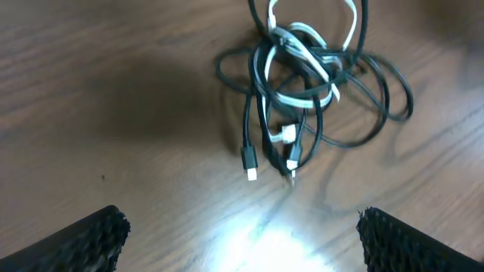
I need to line up with the white plug located at <283, 136>. How far sideways? Roughly is fine.
Answer:
About 0.04 m to the right.
I need the distance from the fingertips to the black plug located at <249, 162>. Roughly is fine.
Answer:
I estimate 0.11 m.
How far ahead of your fingertips is the white plug located at <283, 136>, counting only the way the gripper faces? Roughly is fine.
Answer:
Estimated 0.14 m.
